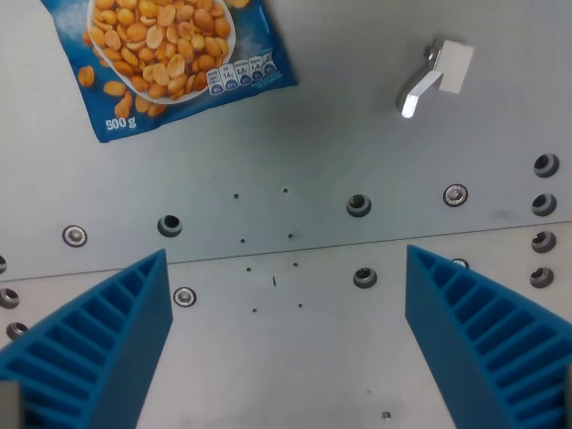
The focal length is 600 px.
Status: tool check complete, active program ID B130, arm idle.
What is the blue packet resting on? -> The blue packet is lying on the grey metal table.
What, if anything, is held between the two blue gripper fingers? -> The gripper isn't holding anything.
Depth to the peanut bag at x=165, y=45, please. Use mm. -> About 453 mm.
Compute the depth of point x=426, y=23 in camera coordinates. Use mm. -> About 482 mm.
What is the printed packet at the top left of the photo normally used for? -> Holding and storing snack food
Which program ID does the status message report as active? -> B130
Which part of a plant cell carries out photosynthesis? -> The chloroplast
